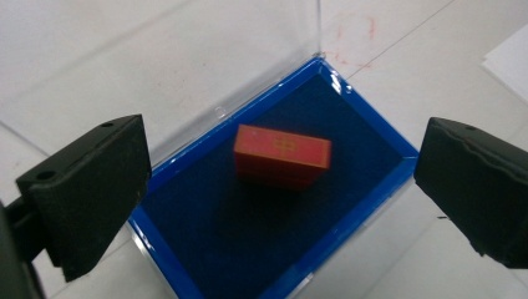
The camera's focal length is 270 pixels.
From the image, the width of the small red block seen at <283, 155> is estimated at 4 centimetres.
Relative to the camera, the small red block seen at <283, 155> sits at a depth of 10 centimetres.
